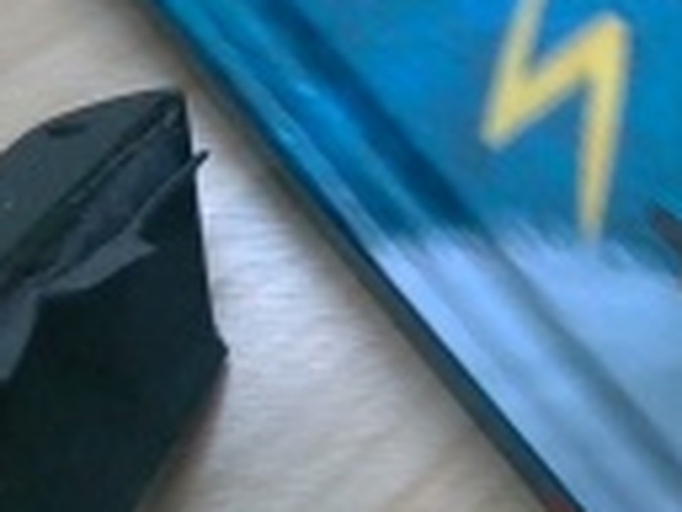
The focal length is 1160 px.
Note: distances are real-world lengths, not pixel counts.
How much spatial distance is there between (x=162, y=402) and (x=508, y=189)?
0.032 meters

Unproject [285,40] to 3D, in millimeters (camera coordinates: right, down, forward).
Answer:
(-4, -19, 102)

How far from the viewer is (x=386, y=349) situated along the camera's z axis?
10.7 centimetres

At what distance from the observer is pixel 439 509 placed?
103 millimetres

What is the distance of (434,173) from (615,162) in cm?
1.6

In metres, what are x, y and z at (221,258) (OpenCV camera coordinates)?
(-0.010, 0.000, 0.110)

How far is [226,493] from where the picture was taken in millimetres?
103

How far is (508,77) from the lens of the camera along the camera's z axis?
0.101 m

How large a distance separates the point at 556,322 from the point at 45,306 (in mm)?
41

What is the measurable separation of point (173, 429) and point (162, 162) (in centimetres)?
2.0

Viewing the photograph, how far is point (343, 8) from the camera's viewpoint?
0.103m

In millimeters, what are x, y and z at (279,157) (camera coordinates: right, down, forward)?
(-5, -9, 101)

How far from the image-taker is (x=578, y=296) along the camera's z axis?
9.5 centimetres

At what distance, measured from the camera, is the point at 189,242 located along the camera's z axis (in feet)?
0.298

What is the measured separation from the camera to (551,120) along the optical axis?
100 mm

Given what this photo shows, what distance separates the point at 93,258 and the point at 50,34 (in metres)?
0.046

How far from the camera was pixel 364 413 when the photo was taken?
10.6cm

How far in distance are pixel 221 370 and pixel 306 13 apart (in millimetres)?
32
